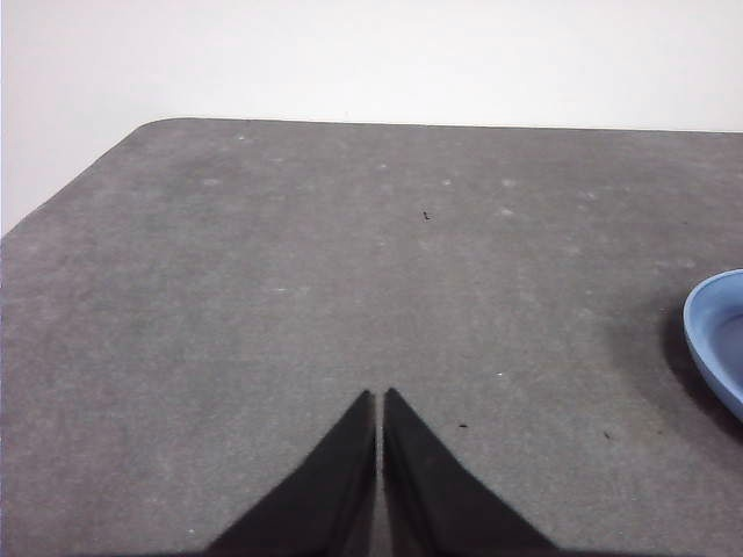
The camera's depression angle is 33°.
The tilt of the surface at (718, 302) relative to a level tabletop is 73°.
